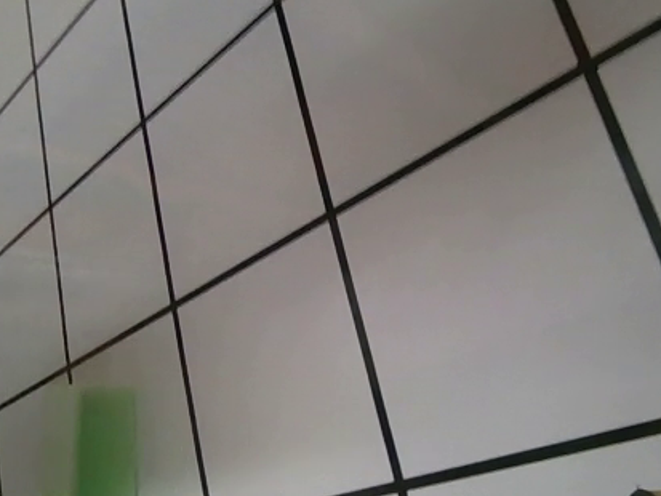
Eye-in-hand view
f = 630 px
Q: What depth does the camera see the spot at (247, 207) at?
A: 27.0cm
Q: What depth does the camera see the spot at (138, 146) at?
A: 32.9cm
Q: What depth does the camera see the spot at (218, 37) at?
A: 29.7cm
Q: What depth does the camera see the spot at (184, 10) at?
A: 31.7cm
